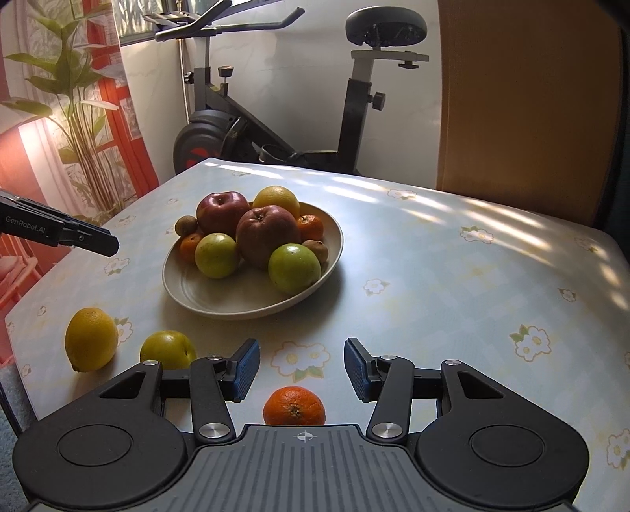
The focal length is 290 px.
(1) From where the camera stands, is the yellow-green fruit at column 168, row 349 or the mandarin at column 293, row 405 closer? Reply in plain English.
Solution: Comparing the yellow-green fruit at column 168, row 349 and the mandarin at column 293, row 405, the smaller distance from the camera belongs to the mandarin.
(2) I wonder if the surface at column 109, row 334 is further away from the camera than the worktop at column 453, row 276.
Solution: no
(3) From this vantage point, how far off is the lemon at column 91, row 338 in inches? Reply in plain English.
Solution: The lemon at column 91, row 338 is at a depth of 8.2in.
(4) What's the camera's distance to the surface at column 300, row 284 in inches? Reply in plain English.
Solution: The distance between the lens and the surface at column 300, row 284 is 9.8in.
(5) What's the z-distance of the surface at column 258, row 301 from the camera in inches? Reply in plain English.
Solution: Judging by eye, the surface at column 258, row 301 is 10.8in from the camera.
(6) I need the actual distance from the worktop at column 453, row 276 to the yellow-green fruit at column 168, row 349, not the on-screen one. (in inches) Reply in plain English.
Solution: The distance separating the worktop at column 453, row 276 and the yellow-green fruit at column 168, row 349 is roughly 10.6in.
(7) Estimate the camera's range to the surface at column 377, row 424. (in inches) Reply in plain English.
Solution: The surface at column 377, row 424 is at a depth of 2.3in.
(8) Need the closer of the surface at column 354, row 158 and the surface at column 271, row 381 to the camera. Reply in plain English.
Solution: Of the surface at column 354, row 158 and the surface at column 271, row 381, the one in front from the camera's view is the surface at column 271, row 381.
